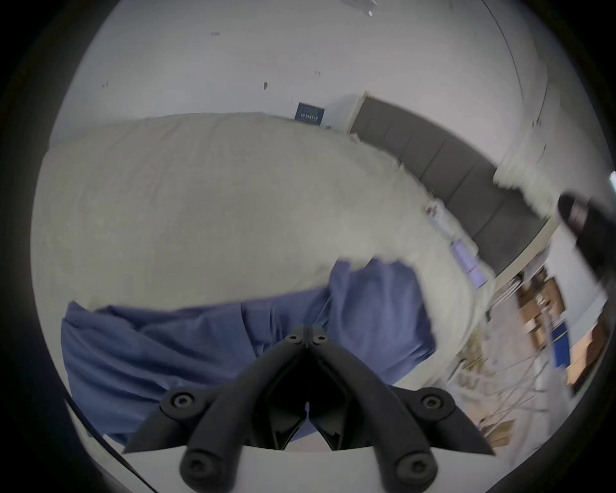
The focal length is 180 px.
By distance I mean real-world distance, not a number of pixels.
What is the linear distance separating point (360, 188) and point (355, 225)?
0.163m

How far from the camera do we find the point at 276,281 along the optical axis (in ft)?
0.688

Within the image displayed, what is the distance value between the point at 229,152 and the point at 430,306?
52.7 centimetres

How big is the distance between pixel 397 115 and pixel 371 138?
202mm

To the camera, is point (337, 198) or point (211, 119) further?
point (211, 119)

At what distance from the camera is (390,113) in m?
0.707

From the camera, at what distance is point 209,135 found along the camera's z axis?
0.404 m

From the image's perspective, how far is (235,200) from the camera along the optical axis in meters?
0.266

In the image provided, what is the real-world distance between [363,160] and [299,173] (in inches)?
14.60

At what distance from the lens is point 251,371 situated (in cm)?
6.2

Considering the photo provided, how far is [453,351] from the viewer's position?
0.229 m

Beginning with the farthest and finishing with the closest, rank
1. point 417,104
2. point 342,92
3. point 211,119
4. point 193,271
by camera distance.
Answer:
point 417,104
point 342,92
point 211,119
point 193,271

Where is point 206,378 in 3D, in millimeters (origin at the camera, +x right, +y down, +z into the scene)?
(-89, 114, 114)

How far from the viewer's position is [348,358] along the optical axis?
0.071m

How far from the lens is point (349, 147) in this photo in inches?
27.89

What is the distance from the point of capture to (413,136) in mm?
624

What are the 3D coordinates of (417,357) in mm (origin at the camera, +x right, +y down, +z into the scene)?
(147, 149, 187)

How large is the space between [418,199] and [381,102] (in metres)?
0.656

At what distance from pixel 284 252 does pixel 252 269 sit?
0.168ft

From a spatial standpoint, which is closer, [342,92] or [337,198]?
[337,198]

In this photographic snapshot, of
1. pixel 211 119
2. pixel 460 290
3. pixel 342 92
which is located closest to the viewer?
pixel 460 290

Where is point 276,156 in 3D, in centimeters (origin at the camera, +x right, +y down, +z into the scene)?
(-8.1, -22.6, 41.3)

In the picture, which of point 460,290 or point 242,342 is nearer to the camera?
point 242,342
